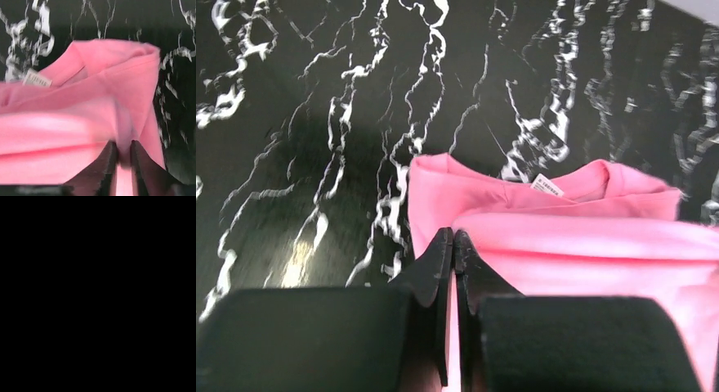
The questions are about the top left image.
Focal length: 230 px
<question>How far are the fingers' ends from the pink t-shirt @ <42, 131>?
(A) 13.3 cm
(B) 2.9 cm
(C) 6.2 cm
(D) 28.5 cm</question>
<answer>(C)</answer>
